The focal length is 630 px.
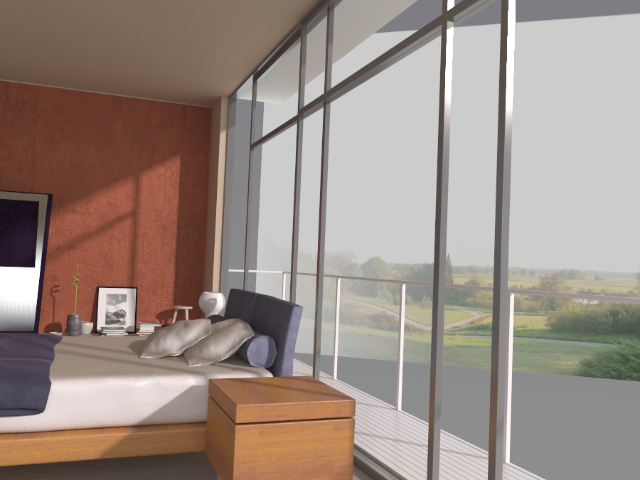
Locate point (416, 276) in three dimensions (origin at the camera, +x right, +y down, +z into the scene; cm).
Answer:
(364, 140, 2371)

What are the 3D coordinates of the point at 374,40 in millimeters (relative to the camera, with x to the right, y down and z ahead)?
(2142, -7856, 24725)

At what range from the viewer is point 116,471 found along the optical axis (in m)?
3.50

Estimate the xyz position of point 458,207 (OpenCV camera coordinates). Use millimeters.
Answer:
(5151, -1218, 23346)

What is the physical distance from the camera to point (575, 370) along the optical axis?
21.7 metres

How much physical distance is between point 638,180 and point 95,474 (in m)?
21.9

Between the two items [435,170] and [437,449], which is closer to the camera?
[437,449]

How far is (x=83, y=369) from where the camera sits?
3.42 meters

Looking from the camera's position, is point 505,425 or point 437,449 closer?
point 437,449

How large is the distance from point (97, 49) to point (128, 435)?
13.8ft

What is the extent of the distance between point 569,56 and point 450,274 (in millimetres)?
8906

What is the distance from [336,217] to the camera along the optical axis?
979 inches

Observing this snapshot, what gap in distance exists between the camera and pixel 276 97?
757 centimetres

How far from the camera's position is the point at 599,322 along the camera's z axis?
21.6 m

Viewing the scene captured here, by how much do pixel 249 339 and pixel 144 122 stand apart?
4899mm

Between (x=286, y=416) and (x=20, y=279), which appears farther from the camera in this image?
(x=20, y=279)

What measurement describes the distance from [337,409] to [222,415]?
0.54m

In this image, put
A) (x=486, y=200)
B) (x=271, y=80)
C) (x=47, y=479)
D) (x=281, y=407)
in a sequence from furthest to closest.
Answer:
(x=486, y=200)
(x=271, y=80)
(x=47, y=479)
(x=281, y=407)

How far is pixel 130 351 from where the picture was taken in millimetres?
4135

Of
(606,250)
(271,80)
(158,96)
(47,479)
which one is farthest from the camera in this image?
(606,250)

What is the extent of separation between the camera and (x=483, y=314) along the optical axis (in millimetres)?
22841

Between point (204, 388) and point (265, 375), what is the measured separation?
13.7 inches

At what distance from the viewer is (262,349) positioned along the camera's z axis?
370cm
